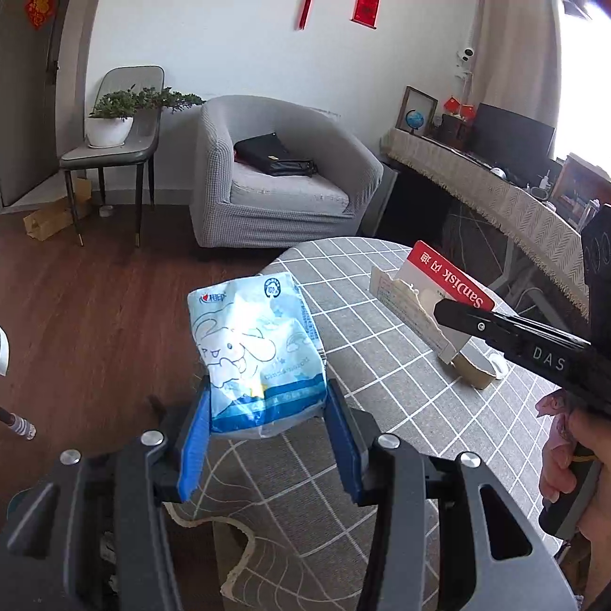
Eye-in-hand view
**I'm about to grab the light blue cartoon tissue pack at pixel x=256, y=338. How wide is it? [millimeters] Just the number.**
51

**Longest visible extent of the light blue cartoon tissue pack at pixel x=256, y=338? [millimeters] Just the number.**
73

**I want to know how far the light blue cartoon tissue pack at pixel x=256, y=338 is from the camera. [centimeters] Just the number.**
12

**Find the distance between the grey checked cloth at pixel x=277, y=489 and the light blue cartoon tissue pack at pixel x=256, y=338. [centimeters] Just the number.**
9

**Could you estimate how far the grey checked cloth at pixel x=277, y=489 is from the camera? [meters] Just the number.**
0.14

